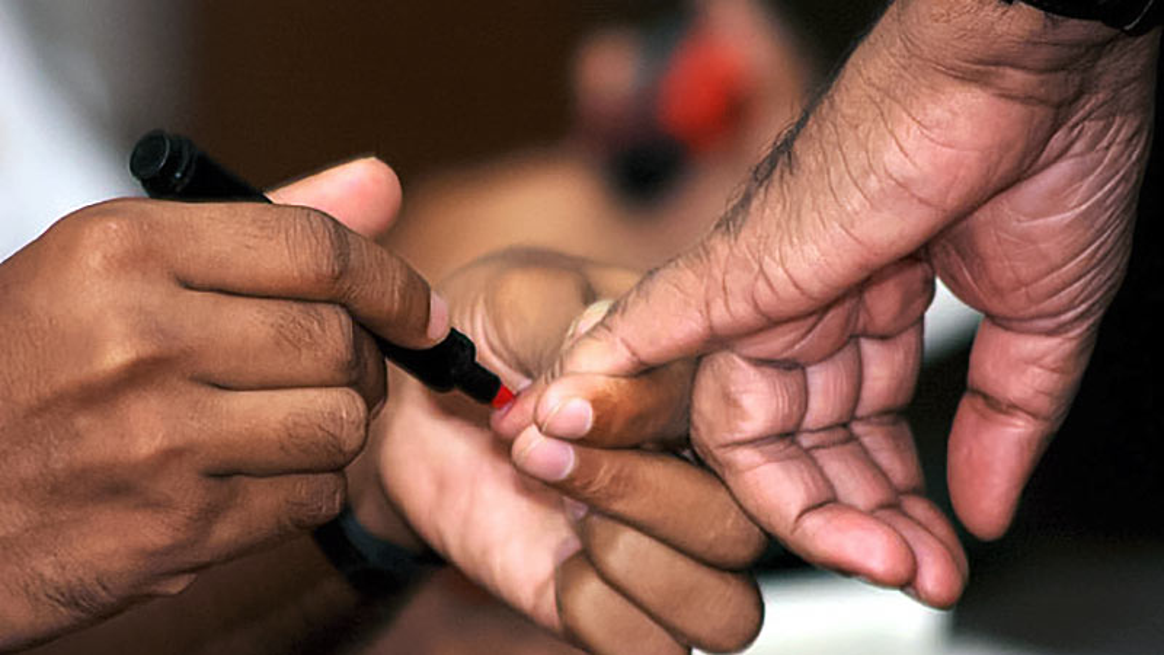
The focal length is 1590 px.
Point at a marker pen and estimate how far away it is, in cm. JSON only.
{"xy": [217, 182], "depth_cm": 39.4}
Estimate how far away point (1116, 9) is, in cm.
39.9
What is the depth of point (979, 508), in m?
0.52
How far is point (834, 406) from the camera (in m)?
0.51
